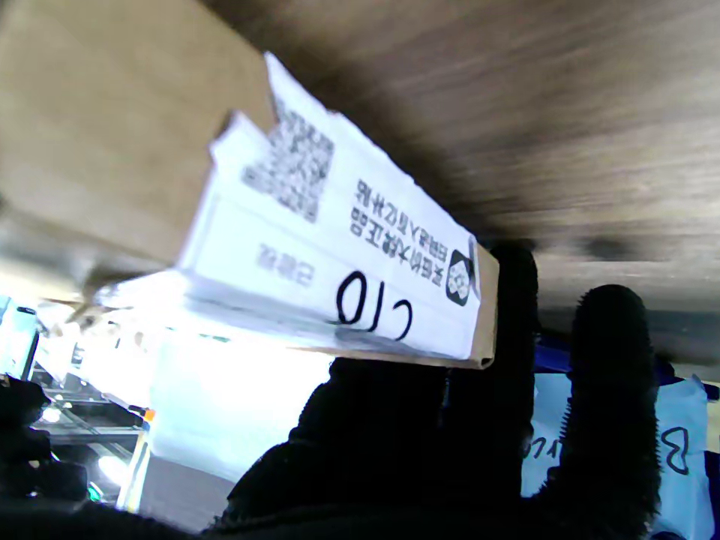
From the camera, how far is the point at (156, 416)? That's 95 centimeters.
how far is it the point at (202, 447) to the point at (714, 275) About 93 centimeters apart.
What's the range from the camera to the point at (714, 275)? Somewhere near 11 centimeters.
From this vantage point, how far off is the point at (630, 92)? Its depth is about 5 centimeters.
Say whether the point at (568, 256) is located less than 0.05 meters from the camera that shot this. no
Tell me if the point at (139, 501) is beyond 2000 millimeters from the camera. no
